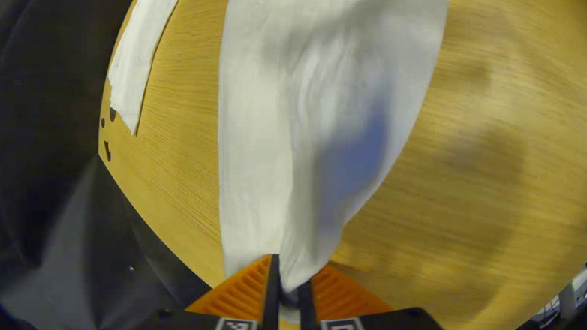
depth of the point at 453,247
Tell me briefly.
The z-distance from the camera to the point at 453,247 is 93 mm.
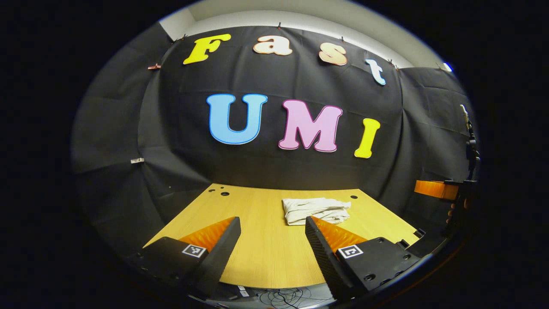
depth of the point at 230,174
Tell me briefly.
The z-distance from the camera to the point at 230,174 is 758 mm.
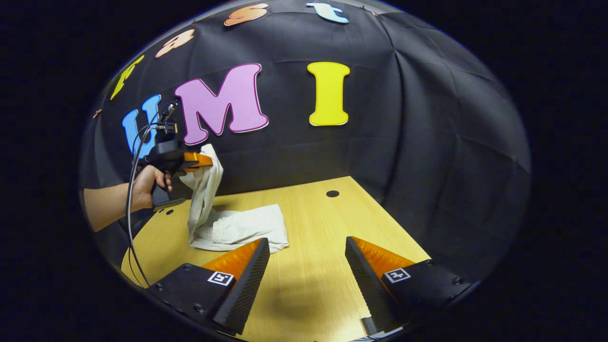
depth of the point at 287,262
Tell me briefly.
The z-distance from the camera to the point at 287,262 is 317 mm.
